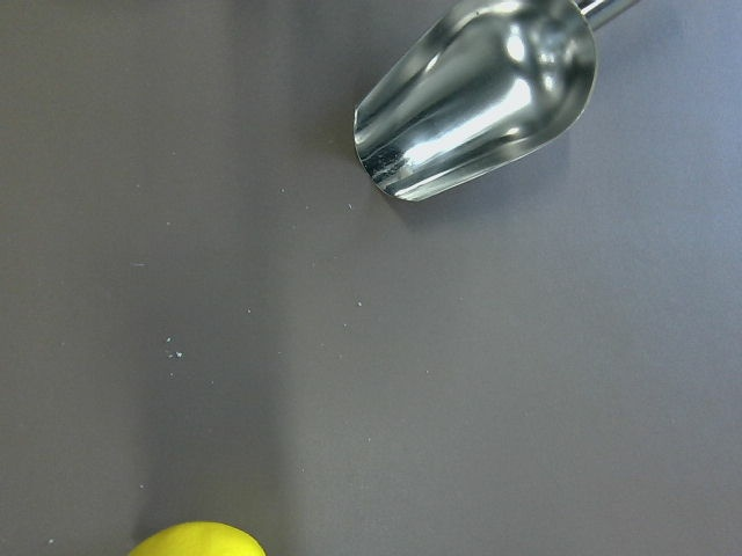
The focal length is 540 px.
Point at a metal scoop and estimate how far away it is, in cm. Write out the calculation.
Location: (499, 78)
Opposite edges: (438, 23), (552, 138)
Size in the image = √((552 − 438)² + (138 − 23)²) = 162 px
Actual size ≈ 9.6 cm
Distance from the camera = focal length × actual size / size in the image = 540 × 9.6 / 162 = 32.0 cm
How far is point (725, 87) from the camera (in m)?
0.355
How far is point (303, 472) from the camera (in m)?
0.344
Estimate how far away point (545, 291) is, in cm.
35.0
